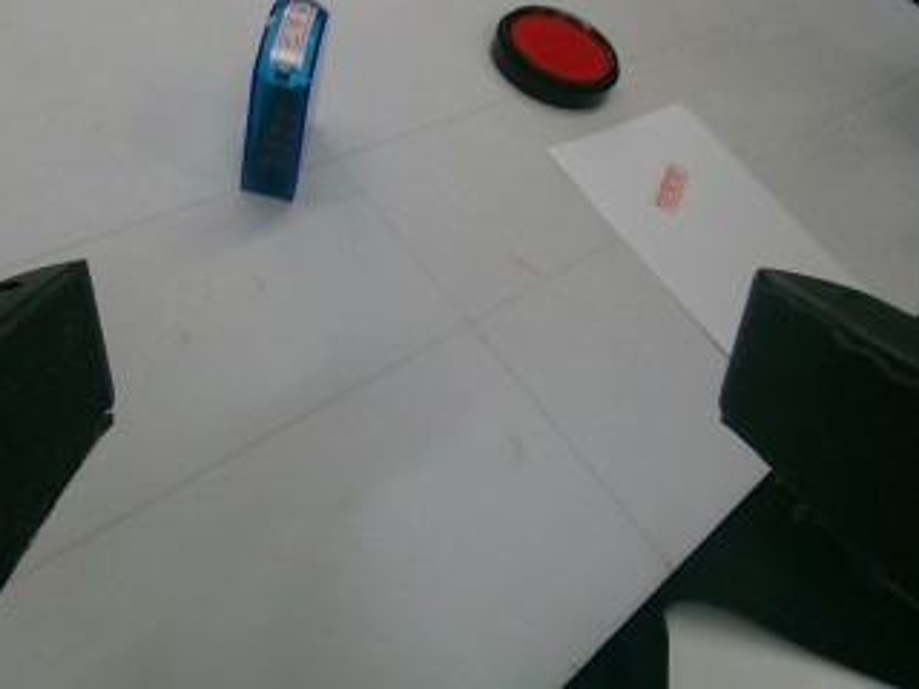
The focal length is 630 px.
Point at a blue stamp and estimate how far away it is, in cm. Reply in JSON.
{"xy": [282, 96], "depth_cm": 20.6}
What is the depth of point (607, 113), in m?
0.33
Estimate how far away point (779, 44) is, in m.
0.41
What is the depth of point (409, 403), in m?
0.21
